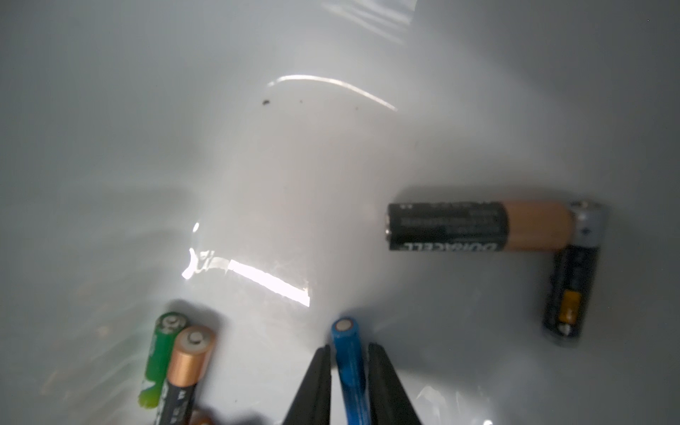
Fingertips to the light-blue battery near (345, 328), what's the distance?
~0.5 in

